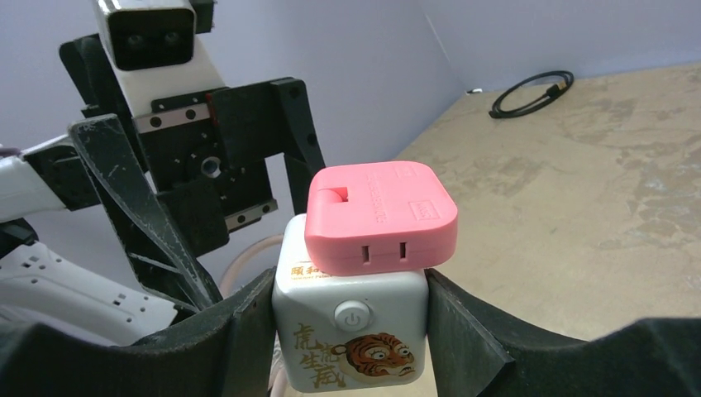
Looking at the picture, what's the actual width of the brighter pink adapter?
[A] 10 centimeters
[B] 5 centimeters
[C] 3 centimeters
[B]
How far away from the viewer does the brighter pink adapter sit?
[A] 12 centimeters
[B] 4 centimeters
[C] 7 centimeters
[A]
